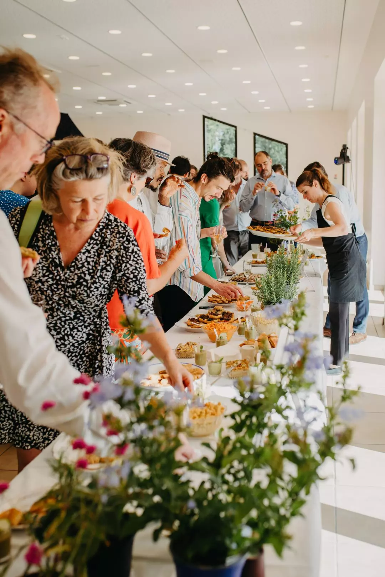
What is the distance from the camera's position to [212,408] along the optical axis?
1.52 metres

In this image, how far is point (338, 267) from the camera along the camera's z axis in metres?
4.47

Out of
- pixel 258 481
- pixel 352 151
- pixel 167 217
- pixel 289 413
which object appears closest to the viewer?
pixel 258 481

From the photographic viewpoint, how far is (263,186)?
757 cm

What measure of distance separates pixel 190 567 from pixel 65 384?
46 cm

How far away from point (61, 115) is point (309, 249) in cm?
608

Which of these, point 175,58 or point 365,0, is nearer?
point 365,0

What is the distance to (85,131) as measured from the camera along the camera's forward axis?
1670cm

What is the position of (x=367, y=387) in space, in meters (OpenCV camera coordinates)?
(1.30, 0.73, 4.10)

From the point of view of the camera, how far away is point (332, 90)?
11.7m

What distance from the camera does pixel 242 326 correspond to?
2.59 metres

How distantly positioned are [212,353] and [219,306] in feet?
3.88

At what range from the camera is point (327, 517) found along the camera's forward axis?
8.15 ft

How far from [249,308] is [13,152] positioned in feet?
6.53

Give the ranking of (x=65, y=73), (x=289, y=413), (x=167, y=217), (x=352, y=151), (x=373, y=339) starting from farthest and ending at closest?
(x=352, y=151)
(x=65, y=73)
(x=373, y=339)
(x=167, y=217)
(x=289, y=413)

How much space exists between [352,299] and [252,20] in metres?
3.81

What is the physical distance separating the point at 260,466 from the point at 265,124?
15.6m

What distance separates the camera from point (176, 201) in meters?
3.34

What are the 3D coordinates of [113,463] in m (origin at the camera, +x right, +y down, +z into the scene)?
(-0.18, 0.39, 1.22)

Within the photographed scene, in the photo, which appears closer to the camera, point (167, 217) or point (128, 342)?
point (128, 342)

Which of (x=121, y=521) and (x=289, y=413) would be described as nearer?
(x=121, y=521)

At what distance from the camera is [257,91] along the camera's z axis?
1158 centimetres

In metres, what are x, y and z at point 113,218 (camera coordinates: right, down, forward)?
(-0.26, -0.23, 1.79)
